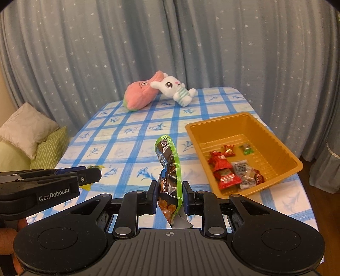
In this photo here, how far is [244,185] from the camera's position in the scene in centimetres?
30.9

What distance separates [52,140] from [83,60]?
586 millimetres

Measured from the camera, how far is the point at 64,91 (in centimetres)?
95.6

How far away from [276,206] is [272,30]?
38.99 inches

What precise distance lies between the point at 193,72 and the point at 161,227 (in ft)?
2.682

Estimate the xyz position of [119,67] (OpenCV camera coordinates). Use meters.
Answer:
(-0.309, -0.487, 0.857)

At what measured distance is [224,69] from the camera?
2.714 ft

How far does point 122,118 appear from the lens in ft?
2.383

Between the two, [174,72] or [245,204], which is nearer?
[245,204]

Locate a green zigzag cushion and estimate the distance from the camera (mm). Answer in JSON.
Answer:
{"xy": [50, 146], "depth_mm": 866}

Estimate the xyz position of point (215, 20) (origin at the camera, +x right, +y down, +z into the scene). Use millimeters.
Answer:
(256, -703, 649)

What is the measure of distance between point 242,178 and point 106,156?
0.427 meters

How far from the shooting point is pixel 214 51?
773 millimetres

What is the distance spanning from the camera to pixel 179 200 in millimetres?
119

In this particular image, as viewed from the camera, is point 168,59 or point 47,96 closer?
point 168,59

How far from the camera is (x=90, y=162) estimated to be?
19.99 inches

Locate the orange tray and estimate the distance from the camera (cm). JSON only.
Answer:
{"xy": [274, 140], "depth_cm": 33.9}

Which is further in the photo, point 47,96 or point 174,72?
point 47,96

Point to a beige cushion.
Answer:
[25,127]

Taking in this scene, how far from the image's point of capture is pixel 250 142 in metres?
0.441
